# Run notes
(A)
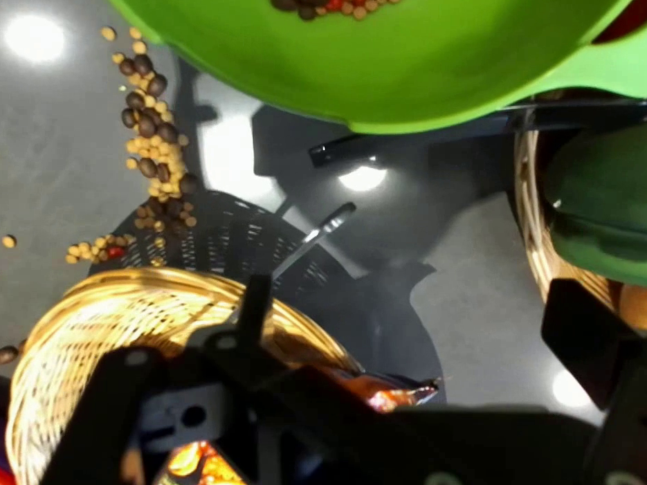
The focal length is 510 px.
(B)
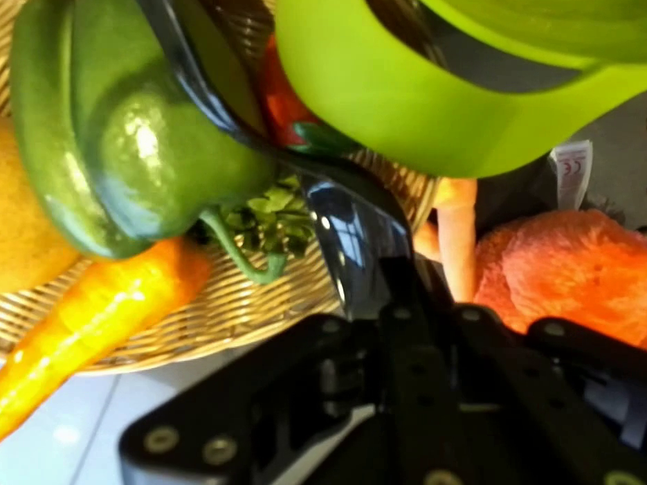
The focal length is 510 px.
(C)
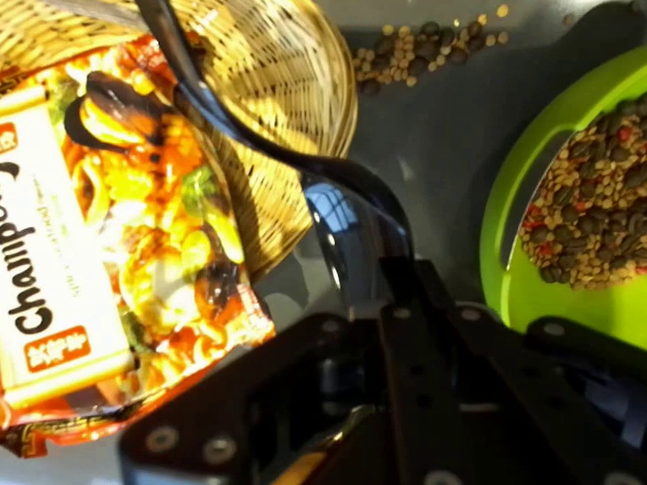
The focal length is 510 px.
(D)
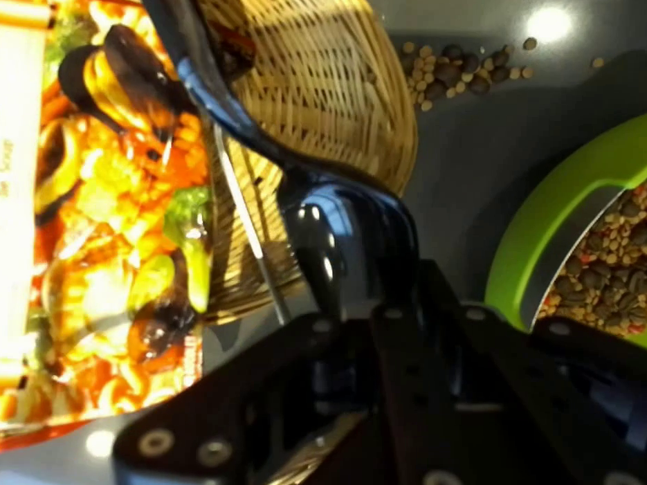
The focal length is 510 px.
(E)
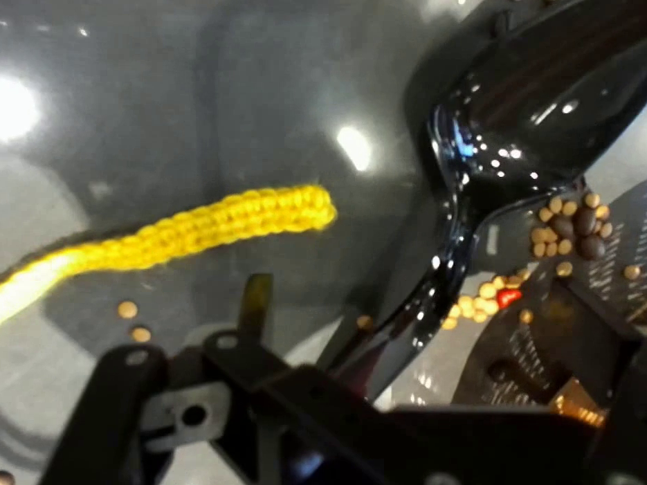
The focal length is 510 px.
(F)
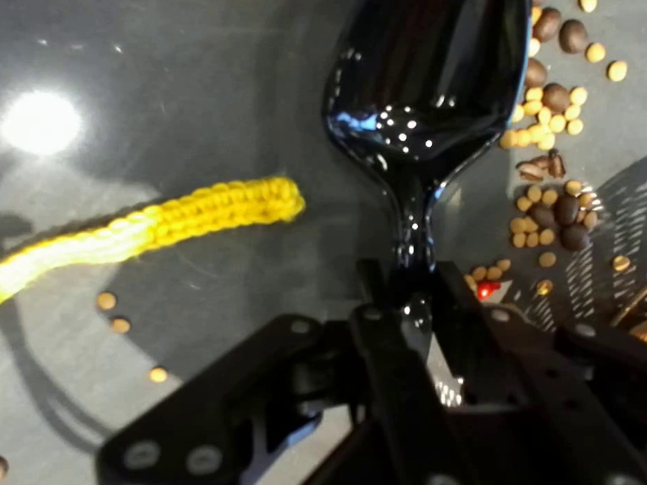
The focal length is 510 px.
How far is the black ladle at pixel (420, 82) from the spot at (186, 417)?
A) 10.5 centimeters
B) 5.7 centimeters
A

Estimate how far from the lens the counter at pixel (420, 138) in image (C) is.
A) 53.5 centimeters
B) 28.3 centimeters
B

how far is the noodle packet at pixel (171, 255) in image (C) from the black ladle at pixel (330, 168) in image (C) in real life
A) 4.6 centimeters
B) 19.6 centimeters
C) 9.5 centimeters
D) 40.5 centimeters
C

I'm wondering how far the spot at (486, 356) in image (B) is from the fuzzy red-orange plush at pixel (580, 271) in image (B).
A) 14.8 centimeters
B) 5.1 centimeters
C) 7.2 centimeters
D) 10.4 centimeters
D

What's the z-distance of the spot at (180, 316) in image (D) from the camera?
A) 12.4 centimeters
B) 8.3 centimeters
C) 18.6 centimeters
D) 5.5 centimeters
C

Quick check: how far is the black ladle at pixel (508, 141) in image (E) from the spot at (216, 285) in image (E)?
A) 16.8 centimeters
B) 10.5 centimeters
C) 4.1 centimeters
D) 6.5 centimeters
B

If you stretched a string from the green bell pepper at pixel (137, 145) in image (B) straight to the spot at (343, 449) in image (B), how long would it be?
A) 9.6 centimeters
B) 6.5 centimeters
A

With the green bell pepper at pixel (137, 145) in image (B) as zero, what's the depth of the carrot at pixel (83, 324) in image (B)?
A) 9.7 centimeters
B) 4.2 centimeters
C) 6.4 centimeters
C

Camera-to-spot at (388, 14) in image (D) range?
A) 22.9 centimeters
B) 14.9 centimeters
A

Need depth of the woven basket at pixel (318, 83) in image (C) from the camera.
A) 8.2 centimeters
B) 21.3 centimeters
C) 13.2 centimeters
B

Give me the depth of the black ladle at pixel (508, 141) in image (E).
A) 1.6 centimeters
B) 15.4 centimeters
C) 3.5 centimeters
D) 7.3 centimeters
B

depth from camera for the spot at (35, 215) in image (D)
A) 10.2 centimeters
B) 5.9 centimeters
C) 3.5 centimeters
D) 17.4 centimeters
D

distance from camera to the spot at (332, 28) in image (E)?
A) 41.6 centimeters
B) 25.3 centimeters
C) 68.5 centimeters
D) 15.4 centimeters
D

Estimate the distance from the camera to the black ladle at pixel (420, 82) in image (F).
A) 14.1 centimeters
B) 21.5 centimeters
A

